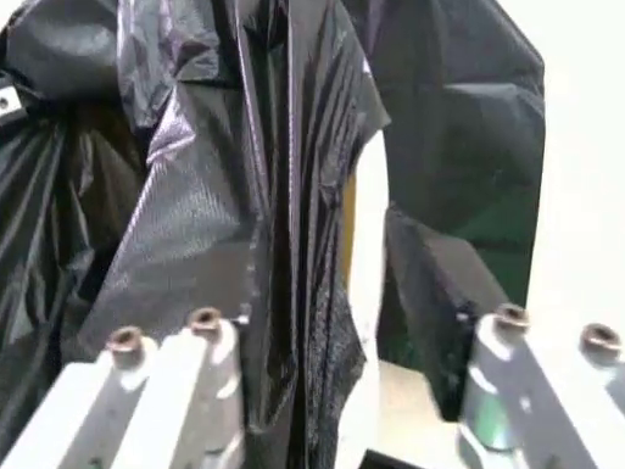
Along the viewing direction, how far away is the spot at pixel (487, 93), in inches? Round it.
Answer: Estimated at 14 in.
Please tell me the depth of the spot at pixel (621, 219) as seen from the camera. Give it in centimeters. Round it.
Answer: The camera is 37 cm from the spot at pixel (621, 219).
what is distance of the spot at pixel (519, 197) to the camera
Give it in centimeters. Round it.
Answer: Estimated at 37 cm.
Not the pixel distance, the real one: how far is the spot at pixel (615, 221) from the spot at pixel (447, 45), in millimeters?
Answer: They're about 190 mm apart.
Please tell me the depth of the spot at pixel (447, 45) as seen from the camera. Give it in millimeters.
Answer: Estimated at 354 mm.
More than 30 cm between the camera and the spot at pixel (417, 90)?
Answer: Yes.
